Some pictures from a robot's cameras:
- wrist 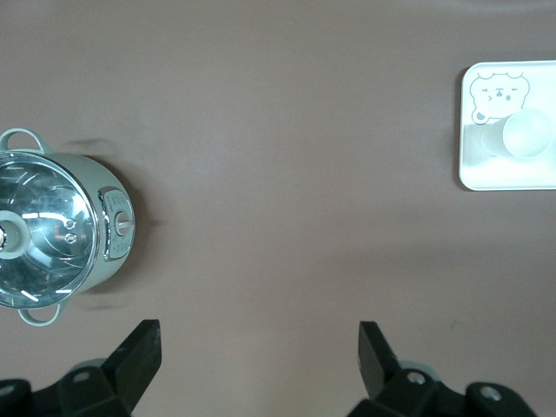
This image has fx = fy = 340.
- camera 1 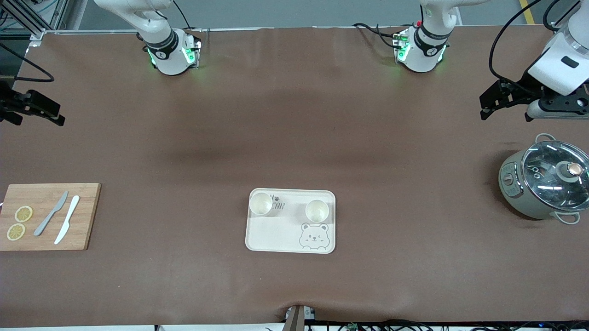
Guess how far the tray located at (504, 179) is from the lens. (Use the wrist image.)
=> 59.4cm
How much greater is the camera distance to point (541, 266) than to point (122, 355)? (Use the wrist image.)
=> 49.5cm
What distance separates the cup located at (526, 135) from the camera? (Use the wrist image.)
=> 51.4cm
